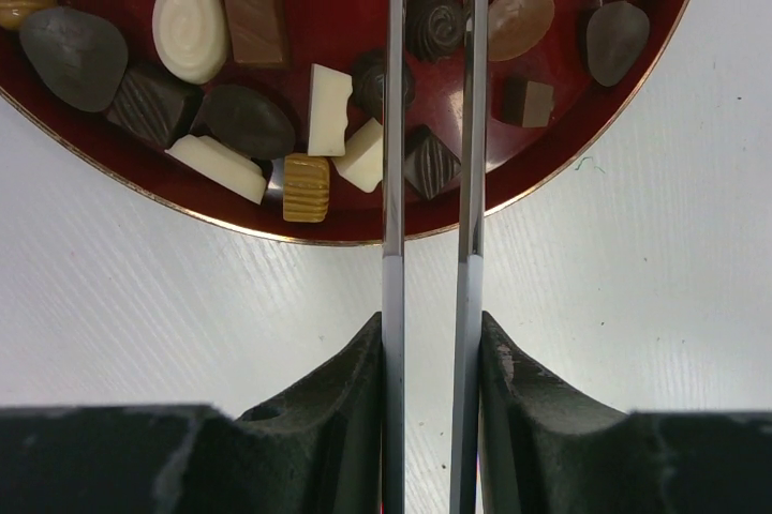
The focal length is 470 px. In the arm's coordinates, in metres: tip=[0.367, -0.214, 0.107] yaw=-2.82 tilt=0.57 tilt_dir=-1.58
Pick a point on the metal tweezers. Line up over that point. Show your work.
Metal tweezers: at (463, 450)
Spot straight below the gripper: (394, 233)
Error right in the image ≈ -0.001 m
Error up in the image ≈ -0.015 m
Image right, in the arm's axes = (cos(yaw), sin(yaw)) = (cos(-2.82), sin(-2.82)) = (-0.949, -0.316)
Image up, in the arm's axes = (-sin(yaw), cos(yaw)) = (0.316, -0.949)
Move = error right * image right + error up * image up = -0.001 * (-0.949, -0.316) + (-0.015) * (0.316, -0.949) = (-0.004, 0.015) m
New position = tip + move = (0.367, -0.214) + (-0.004, 0.015) = (0.363, -0.199) m
Length of the move = sqrt((-0.004)^2 + 0.015^2) = 0.016 m
Lined up before the move (within 0.02 m)? 0.016 < 0.02, so yes
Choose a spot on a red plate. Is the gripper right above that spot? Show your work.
Red plate: at (338, 27)
Spot straight below the gripper: (394, 233)
Error right in the image ≈ -0.021 m
Error up in the image ≈ 0.095 m
Image right, in the arm's axes = (cos(yaw), sin(yaw)) = (cos(-2.82), sin(-2.82)) = (-0.949, -0.316)
Image up, in the arm's axes = (-sin(yaw), cos(yaw)) = (0.316, -0.949)
Move = error right * image right + error up * image up = -0.021 * (-0.949, -0.316) + 0.095 * (0.316, -0.949) = (0.050, -0.084) m
New position = tip + move = (0.367, -0.214) + (0.050, -0.084) = (0.417, -0.298) m
Length of the move = sqrt(0.050^2 + (-0.084)^2) = 0.098 m
Lined up (within 0.02 m)? 0.098 >= 0.02, so no
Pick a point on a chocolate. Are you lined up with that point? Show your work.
Chocolate: at (75, 48)
Spot straight below the gripper: (394, 233)
Error right in the image ≈ -0.114 m
Error up in the image ≈ 0.083 m
Image right, in the arm's axes = (cos(yaw), sin(yaw)) = (cos(-2.82), sin(-2.82)) = (-0.949, -0.316)
Image up, in the arm's axes = (-sin(yaw), cos(yaw)) = (0.316, -0.949)
Move = error right * image right + error up * image up = -0.114 * (-0.949, -0.316) + 0.083 * (0.316, -0.949) = (0.134, -0.043) m
New position = tip + move = (0.367, -0.214) + (0.134, -0.043) = (0.501, -0.257) m
Length of the move = sqrt(0.134^2 + (-0.043)^2) = 0.141 m
Lined up (within 0.02 m)? 0.141 >= 0.02, so no
